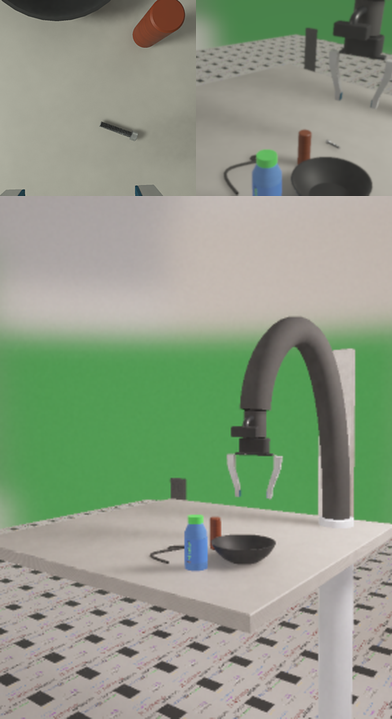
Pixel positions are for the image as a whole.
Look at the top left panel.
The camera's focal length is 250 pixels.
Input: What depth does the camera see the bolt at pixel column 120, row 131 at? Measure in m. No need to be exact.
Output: Somewhere near 0.24 m.
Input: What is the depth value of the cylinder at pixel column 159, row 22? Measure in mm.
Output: I'd estimate 173 mm.
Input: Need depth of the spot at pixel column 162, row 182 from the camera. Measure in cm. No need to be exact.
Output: It's roughly 25 cm from the lens.
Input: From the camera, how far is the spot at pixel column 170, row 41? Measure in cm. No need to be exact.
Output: The spot at pixel column 170, row 41 sits about 24 cm away.
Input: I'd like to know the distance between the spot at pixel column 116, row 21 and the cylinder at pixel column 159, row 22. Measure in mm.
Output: Somewhere around 76 mm.
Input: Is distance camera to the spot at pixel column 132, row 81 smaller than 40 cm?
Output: yes
